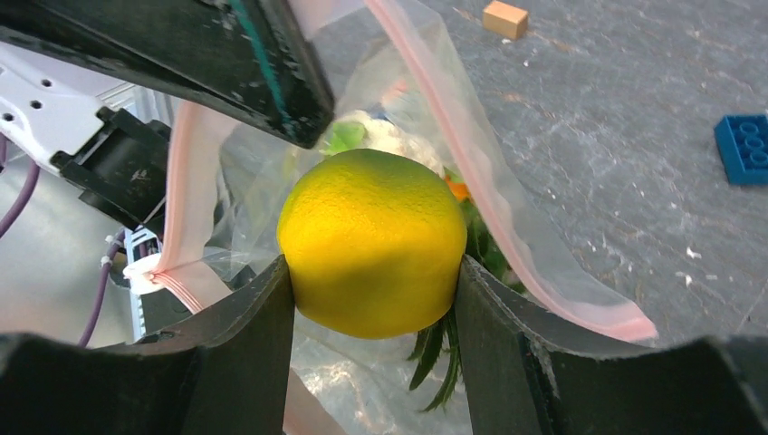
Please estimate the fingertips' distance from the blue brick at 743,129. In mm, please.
My estimate: 397 millimeters.
